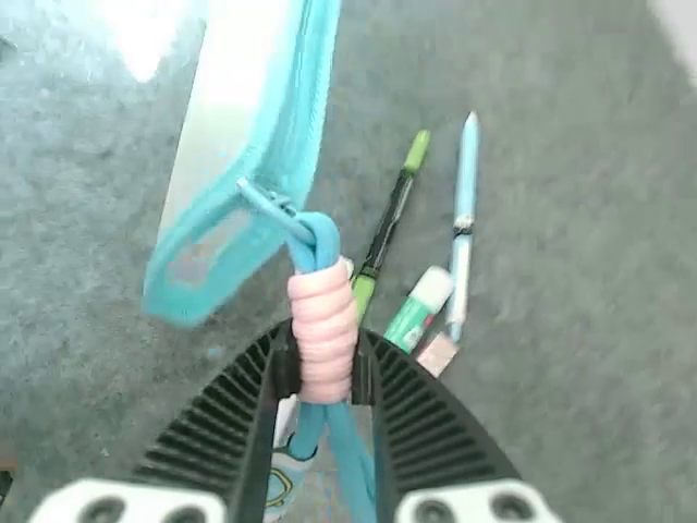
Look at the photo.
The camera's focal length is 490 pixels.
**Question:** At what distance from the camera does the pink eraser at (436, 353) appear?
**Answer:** 0.290 m.

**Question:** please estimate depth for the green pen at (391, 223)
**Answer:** 0.304 m.

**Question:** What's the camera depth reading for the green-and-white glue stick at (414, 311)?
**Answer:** 0.290 m.

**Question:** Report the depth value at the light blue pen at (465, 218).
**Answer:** 0.311 m.

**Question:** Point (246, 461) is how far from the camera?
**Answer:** 0.087 m.

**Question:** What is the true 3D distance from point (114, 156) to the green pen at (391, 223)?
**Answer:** 0.168 m.

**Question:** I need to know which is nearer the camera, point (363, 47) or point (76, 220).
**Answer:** Point (76, 220).

